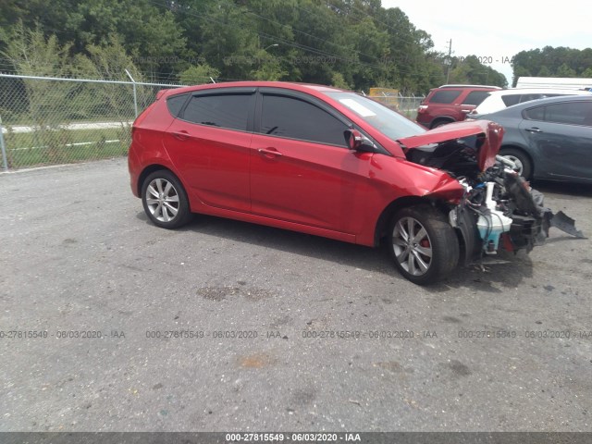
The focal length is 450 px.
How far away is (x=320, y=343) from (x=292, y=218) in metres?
1.70

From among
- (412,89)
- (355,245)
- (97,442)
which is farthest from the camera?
(412,89)

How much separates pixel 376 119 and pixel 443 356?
8.10ft

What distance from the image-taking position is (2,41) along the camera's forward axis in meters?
26.7

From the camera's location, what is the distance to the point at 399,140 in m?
4.21

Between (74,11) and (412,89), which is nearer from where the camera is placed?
(74,11)

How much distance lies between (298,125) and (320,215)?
0.95 metres

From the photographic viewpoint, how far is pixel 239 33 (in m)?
40.6

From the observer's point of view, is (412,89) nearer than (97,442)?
No

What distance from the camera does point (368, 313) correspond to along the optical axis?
353 cm

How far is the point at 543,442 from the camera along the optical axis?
230 cm

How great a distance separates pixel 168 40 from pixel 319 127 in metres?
38.1

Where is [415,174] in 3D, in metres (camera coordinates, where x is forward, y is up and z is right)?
(3.87, 0.41, 1.03)

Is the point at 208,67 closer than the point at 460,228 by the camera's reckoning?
No

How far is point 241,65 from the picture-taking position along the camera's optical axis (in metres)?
39.9

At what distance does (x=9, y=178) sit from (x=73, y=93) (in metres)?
2.97

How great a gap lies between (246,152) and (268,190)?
466 mm

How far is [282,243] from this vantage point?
5.00 meters

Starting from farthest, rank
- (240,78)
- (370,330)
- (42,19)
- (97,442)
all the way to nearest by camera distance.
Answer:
(240,78) → (42,19) → (370,330) → (97,442)

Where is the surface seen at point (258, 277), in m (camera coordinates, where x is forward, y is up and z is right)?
(4.13, -0.52, -0.35)

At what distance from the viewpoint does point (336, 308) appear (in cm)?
359

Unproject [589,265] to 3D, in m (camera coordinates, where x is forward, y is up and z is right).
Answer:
(4.52, -0.43, 2.96)

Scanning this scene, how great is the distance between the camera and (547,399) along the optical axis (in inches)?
103
